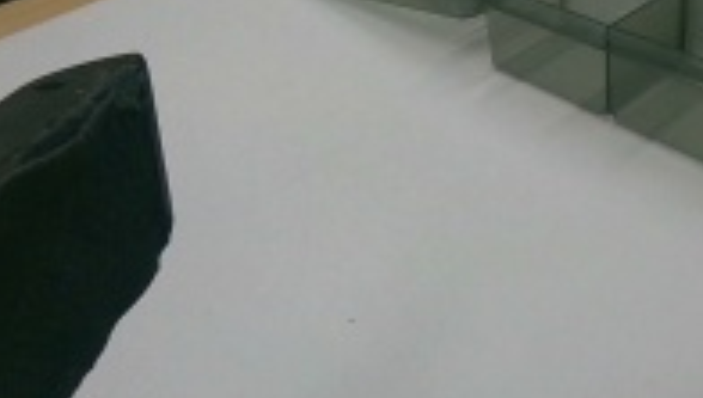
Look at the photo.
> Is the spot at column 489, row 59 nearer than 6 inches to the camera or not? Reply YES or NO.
NO
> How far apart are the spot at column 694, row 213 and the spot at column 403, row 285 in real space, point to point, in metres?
0.095
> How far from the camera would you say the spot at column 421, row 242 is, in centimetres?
25.0
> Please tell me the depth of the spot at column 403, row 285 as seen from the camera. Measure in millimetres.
237
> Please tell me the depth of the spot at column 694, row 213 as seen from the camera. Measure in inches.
9.3
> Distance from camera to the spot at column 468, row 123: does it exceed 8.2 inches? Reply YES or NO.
YES
